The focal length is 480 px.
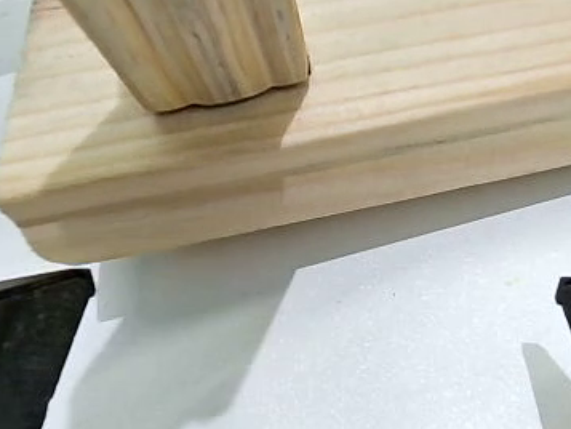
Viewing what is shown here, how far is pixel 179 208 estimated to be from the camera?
11.8cm

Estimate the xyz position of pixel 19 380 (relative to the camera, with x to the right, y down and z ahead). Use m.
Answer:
(-0.042, 0.027, 0.080)

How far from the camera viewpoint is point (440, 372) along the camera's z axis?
10.9 centimetres

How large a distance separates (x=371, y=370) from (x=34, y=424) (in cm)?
6.9

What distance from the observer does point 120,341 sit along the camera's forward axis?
0.13 m

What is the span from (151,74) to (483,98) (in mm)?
74

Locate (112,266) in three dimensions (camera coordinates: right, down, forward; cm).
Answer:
(-5.1, 1.6, 14.9)

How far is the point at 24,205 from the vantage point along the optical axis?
113 mm

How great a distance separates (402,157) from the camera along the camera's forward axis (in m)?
0.12

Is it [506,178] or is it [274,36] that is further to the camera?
[506,178]

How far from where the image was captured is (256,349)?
0.12 m

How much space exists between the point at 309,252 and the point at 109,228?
0.05 meters

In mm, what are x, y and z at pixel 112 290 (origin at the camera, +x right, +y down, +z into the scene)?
(-49, 22, 143)

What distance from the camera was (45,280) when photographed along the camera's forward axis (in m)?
0.09

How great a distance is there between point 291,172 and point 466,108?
0.04m

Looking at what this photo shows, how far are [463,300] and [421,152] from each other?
0.04 meters

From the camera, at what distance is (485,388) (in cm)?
10.4

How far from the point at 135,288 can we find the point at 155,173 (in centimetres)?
4.5

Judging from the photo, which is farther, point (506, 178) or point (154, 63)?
point (506, 178)

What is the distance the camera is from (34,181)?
0.11 meters
